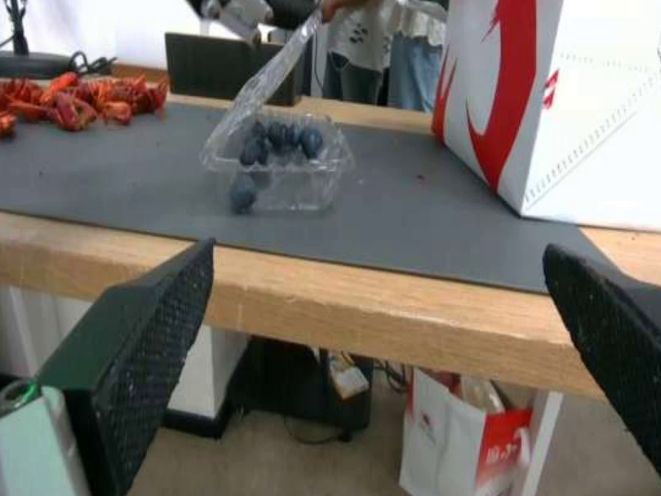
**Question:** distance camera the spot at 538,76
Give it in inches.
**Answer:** 11.6 in.

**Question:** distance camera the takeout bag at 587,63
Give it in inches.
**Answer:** 11.1 in.

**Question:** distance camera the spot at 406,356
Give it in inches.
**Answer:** 7.9 in.

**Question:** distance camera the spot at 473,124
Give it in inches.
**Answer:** 15.5 in.

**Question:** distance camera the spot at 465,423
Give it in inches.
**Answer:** 34.9 in.

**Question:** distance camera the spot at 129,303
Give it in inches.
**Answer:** 3.5 in.

